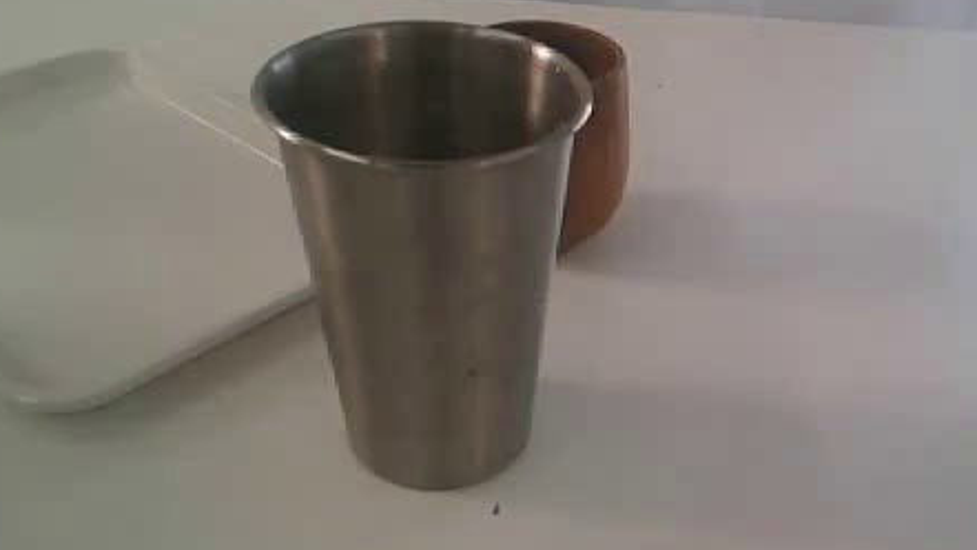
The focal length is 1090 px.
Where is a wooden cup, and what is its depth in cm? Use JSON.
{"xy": [603, 147], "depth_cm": 43.7}
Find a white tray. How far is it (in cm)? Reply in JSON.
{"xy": [49, 209], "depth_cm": 47.1}
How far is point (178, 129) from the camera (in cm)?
53.9
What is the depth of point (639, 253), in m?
0.471
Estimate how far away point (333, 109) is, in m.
0.317
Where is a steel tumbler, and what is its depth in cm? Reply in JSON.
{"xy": [428, 251], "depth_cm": 27.5}
